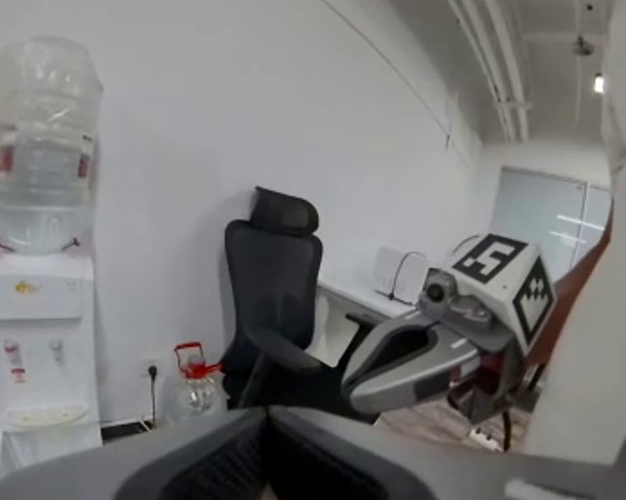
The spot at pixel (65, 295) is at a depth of 43.7 cm.
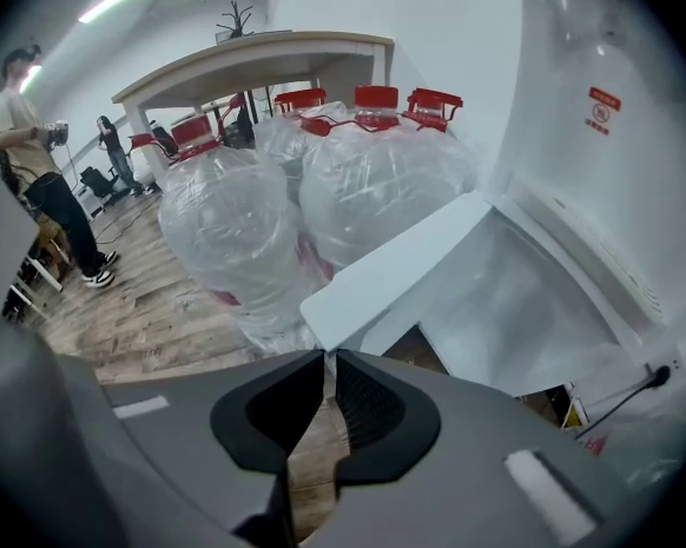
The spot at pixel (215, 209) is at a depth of 20.1 cm.
